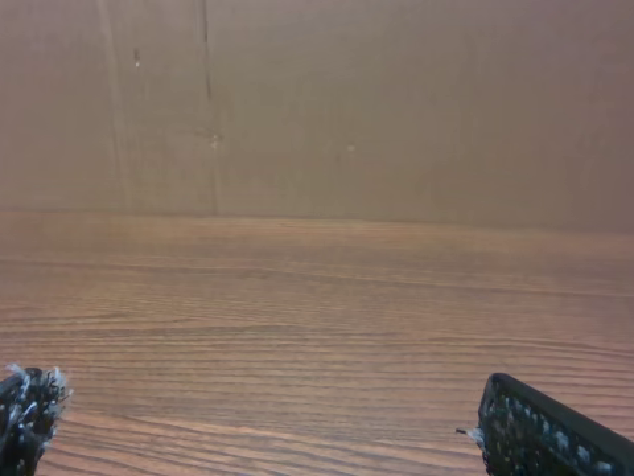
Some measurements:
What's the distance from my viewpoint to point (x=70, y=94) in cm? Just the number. 57.5
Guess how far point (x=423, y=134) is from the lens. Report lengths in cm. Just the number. 58.7
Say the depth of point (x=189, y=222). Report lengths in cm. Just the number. 61.6
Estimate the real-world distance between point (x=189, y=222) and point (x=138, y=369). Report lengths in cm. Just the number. 30.2
